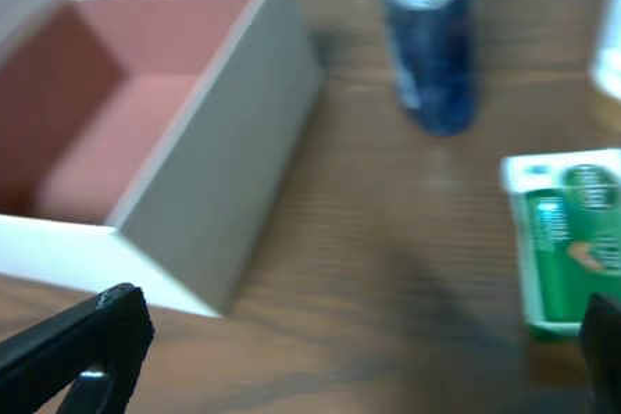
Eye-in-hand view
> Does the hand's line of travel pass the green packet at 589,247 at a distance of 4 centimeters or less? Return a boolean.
False
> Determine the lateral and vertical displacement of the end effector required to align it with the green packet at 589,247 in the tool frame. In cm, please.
9.2 centimeters right / 3.5 centimeters down
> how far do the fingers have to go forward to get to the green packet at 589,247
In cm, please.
7.8 centimeters
